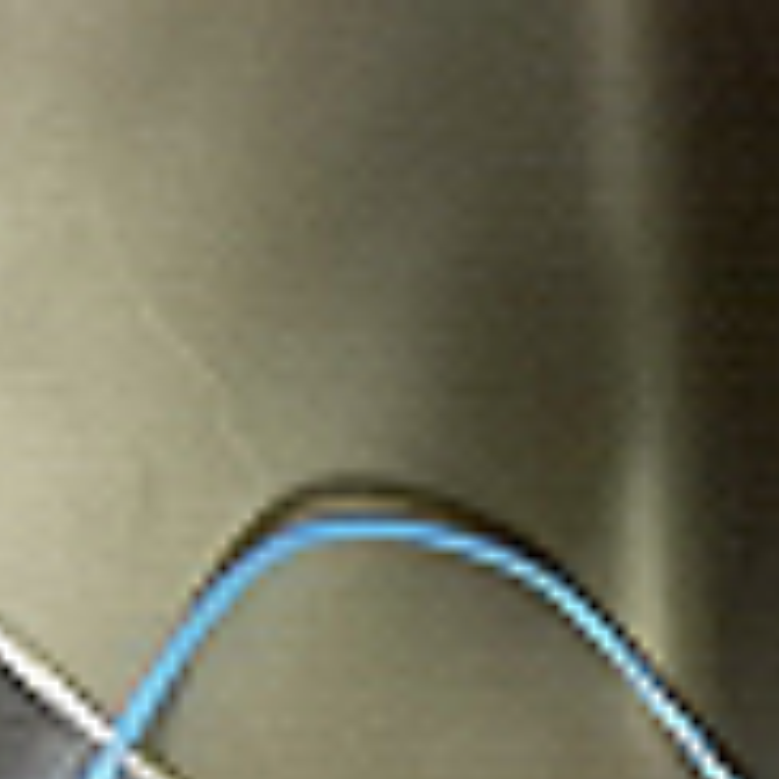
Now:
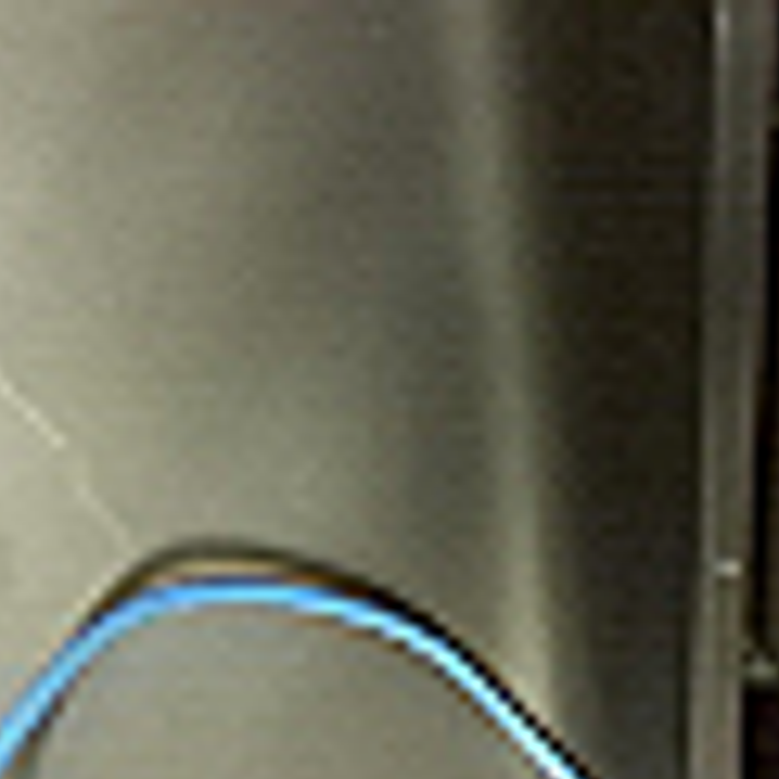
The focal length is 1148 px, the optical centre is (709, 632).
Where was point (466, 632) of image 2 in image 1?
[580, 568]
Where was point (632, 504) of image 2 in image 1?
[757, 447]
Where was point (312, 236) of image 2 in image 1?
[453, 176]
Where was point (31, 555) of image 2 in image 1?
[178, 490]
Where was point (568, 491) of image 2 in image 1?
[692, 434]
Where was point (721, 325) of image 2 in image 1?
out of view
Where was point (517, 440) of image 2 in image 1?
[643, 383]
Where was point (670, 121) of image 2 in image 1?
out of view
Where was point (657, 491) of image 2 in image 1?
out of view
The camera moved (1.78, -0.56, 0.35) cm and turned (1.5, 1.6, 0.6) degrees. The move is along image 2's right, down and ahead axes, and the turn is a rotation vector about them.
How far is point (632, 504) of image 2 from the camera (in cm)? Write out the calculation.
Same point in image 1: (757, 447)
Lens distortion: small
Corrected for the turn = (757, 447) rotated by (-1.5, -1.6, -0.6) degrees = (723, 478)
Shift in x = 723 − 632 = 91 px
Pixels from centre = 723 − 709 = 14 px
Depth = (focal length × move right − pixels from centre × move ahead) ÷ shift = (1148 × 1.78 − 14 × 0.35) ÷ 91 = (2043.44 − 4.9) ÷ 91 = 2038.54 ÷ 91 = 22.4 cm
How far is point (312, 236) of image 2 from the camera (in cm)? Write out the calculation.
Same point in image 1: (453, 176)
Lens distortion: small
Corrected for the turn = (453, 176) rotated by (-1.5, -1.6, -0.6) degrees = (417, 210)
Shift in x = 417 − 312 = 105 px
Pixels from centre = 417 − 709 = -292 px
Depth = (focal length × move right − pixels from centre × move ahead) ÷ shift = (1148 × 1.78 − (-292) × 0.35) ÷ 105 = (2043.44 − (-102.2)) ÷ 105 = 2145.64 ÷ 105 = 20.4 cm
